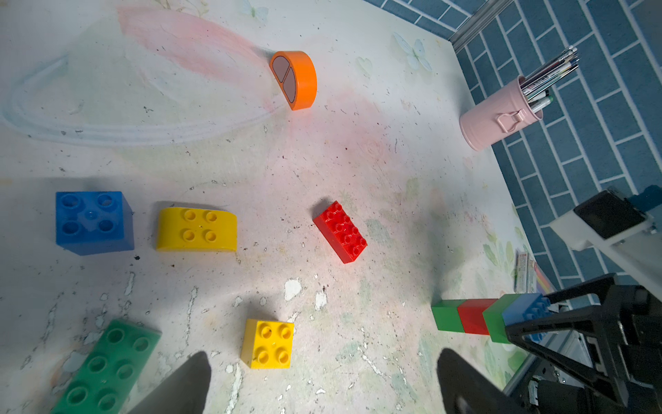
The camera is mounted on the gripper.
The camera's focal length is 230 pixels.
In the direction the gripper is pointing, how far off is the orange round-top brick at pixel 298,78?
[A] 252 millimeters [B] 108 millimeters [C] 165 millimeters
[A]

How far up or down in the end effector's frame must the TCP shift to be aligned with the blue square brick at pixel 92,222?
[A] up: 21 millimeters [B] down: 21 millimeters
[A]

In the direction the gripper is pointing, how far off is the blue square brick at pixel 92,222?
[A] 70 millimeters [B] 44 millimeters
[A]

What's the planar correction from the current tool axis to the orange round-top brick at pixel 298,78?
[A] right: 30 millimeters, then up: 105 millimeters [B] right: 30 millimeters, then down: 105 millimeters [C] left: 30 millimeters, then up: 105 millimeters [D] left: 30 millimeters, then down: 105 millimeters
[C]

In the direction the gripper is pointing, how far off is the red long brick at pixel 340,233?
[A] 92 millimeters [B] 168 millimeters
[B]

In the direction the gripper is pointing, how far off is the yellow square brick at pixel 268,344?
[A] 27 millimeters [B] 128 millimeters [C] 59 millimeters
[C]

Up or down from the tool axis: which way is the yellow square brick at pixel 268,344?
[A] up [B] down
[B]

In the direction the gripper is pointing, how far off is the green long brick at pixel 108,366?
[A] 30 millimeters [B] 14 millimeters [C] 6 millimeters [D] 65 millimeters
[A]

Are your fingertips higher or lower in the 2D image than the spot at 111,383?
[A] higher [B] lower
[A]

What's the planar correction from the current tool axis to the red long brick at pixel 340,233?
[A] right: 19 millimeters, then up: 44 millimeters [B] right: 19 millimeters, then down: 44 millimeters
[B]

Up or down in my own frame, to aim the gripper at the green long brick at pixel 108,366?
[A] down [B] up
[A]

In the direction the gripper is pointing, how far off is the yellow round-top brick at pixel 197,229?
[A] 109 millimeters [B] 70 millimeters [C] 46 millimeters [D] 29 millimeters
[A]

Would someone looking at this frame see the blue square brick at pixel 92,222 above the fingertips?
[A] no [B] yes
[B]

